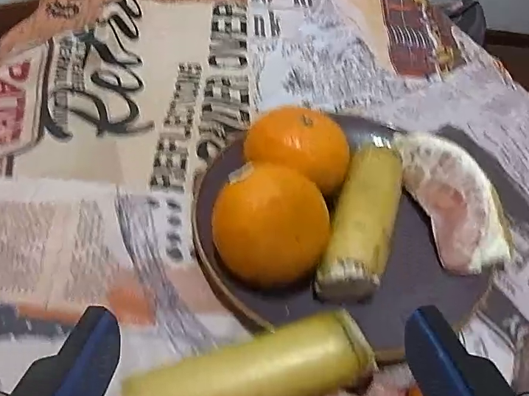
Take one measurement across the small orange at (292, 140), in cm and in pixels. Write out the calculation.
Physical size ≈ 6.4 cm
Edges: (252, 123), (348, 164)
Size in pixels = √((348 − 252)² + (164 − 123)²) = 104 px
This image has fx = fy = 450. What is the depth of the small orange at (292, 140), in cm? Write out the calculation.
Depth = focal length × physical size ÷ size in pixels = 450 × 6.4 ÷ 104 = 27.7 cm
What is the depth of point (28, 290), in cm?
22.3
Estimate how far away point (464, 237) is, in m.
0.264
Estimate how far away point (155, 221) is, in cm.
27.1
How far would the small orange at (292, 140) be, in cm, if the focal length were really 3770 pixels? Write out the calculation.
Depth = focal length × physical size ÷ size in pixels = 3770 × 6.4 ÷ 104 = 232.0 cm
